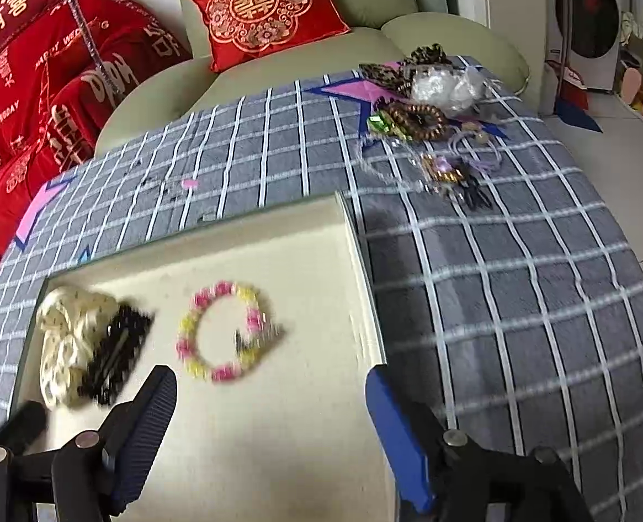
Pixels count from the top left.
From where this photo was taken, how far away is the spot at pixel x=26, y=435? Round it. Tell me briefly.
The camera is 9 cm from the spot at pixel x=26, y=435.
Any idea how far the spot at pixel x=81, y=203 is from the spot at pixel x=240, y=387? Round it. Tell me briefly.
I'd say 37 cm.
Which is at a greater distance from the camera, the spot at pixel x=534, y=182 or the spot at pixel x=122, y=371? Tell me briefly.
The spot at pixel x=534, y=182 lies farther out.
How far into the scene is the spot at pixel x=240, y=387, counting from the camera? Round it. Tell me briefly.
It's roughly 19 cm from the lens.
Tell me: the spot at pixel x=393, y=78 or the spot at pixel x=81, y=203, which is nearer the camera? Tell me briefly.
The spot at pixel x=393, y=78, I think.
